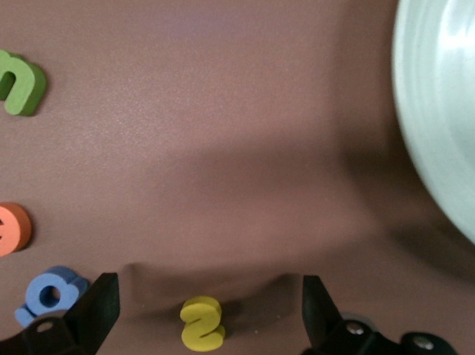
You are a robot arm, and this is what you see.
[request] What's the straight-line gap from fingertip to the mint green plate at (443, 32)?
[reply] 157 millimetres
